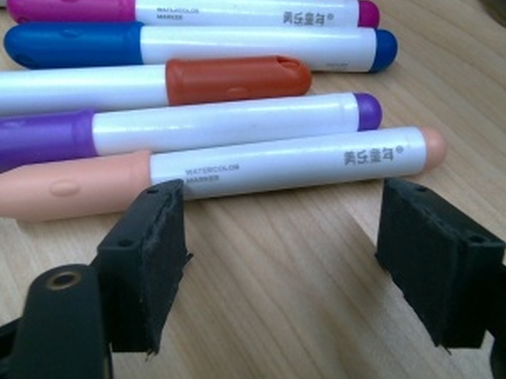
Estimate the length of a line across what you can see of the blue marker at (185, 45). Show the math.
Actual size: about 13.8 cm
Edge pixels: (4, 45), (396, 47)
Apparent size = sqrt((396 - 4)^2 + (47 - 45)^2) = 392 px
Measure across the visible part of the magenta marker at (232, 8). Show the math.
Actual size: about 13.1 cm
Edge pixels: (7, 3), (363, 12)
Apparent size = sqrt((363 - 7)^2 + (12 - 3)^2) = 356 px
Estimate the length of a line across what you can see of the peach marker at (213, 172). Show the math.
Actual size: about 1.4 cm
Edge pixels: (211, 149), (216, 194)
Apparent size = sqrt((216 - 211)^2 + (194 - 149)^2) = 45 px
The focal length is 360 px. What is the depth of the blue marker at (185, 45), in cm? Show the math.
Distance from the camera = focal length * actual size / apparent size = 360 * 13.8 / 392 = 12.7 cm
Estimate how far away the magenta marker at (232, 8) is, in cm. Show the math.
Distance from the camera = focal length * actual size / apparent size = 360 * 13.1 / 356 = 13.2 cm
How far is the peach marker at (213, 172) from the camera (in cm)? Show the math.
Distance from the camera = focal length * actual size / apparent size = 360 * 1.4 / 45 = 11.2 cm
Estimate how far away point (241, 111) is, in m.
0.115
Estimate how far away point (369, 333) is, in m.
0.099
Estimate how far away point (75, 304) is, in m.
0.057
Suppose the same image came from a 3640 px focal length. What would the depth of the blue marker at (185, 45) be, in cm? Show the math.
Distance from the camera = focal length * actual size / apparent size = 3640 * 13.8 / 392 = 128.1 cm
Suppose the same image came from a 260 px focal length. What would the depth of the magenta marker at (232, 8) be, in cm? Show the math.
Distance from the camera = focal length * actual size / apparent size = 260 * 13.1 / 356 = 9.6 cm
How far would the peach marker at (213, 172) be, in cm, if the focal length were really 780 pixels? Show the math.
Distance from the camera = focal length * actual size / apparent size = 780 * 1.4 / 45 = 24.3 cm
